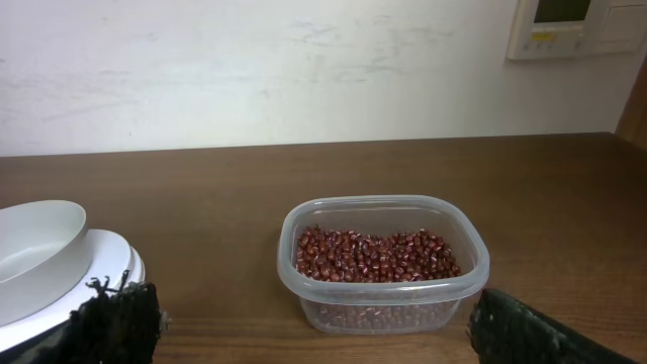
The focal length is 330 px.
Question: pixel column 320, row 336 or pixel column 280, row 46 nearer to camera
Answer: pixel column 320, row 336

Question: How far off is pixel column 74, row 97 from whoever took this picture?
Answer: 58.3 cm

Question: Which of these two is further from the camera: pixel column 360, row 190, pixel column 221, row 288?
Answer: pixel column 360, row 190

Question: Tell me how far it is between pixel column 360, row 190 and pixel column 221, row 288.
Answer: 23.6 cm

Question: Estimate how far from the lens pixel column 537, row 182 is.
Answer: 47.7 cm

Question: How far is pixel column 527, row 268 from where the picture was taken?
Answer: 33.0 cm

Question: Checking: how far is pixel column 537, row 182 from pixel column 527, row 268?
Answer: 20.2 cm

